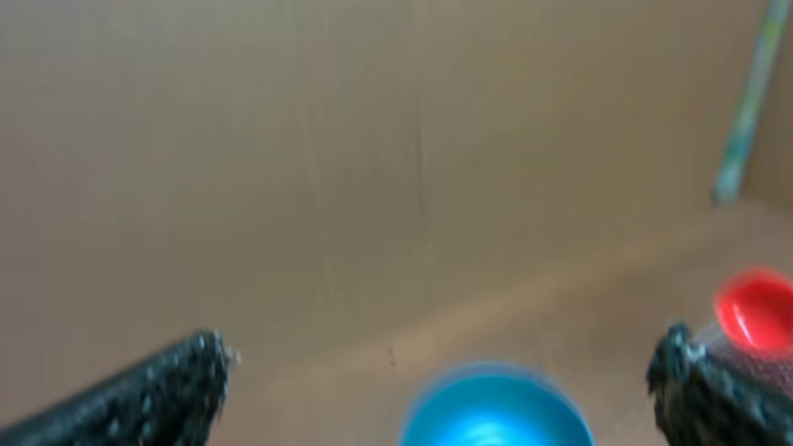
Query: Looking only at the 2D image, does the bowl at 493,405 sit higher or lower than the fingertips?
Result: Lower.
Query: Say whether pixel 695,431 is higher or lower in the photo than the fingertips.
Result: Lower.
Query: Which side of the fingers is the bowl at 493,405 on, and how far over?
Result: Right: 4.9cm.
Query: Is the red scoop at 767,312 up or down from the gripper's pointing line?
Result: Down.
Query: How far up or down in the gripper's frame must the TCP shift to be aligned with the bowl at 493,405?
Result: Down: 31.8cm.
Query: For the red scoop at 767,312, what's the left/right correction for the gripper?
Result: Right: 27.4cm.
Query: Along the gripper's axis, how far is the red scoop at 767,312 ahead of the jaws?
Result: Approximately 22.7cm.
